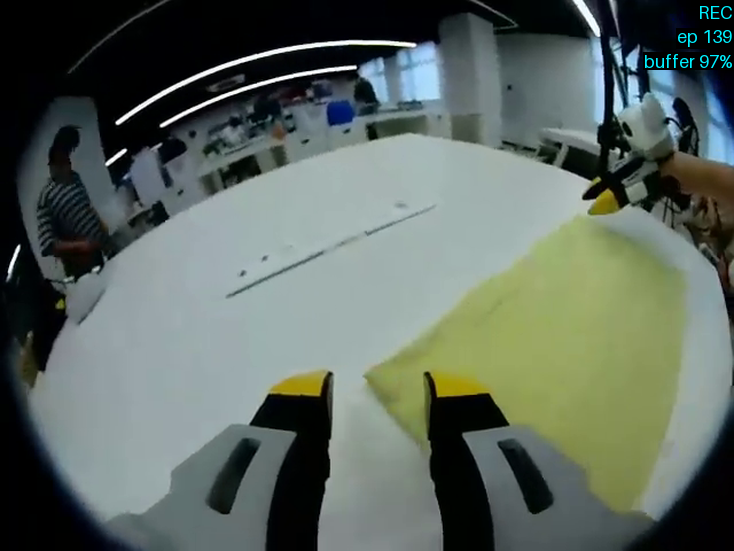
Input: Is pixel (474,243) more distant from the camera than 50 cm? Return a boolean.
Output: false
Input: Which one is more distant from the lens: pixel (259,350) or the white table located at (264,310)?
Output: the white table located at (264,310)
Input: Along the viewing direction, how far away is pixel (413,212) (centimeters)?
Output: around 32.2 cm
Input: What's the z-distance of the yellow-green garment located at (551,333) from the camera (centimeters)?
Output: around 15.3 cm
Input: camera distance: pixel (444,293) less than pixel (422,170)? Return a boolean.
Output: true
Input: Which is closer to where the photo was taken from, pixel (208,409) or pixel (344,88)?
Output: pixel (208,409)
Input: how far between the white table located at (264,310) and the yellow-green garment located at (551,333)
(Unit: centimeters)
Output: around 25.3 cm
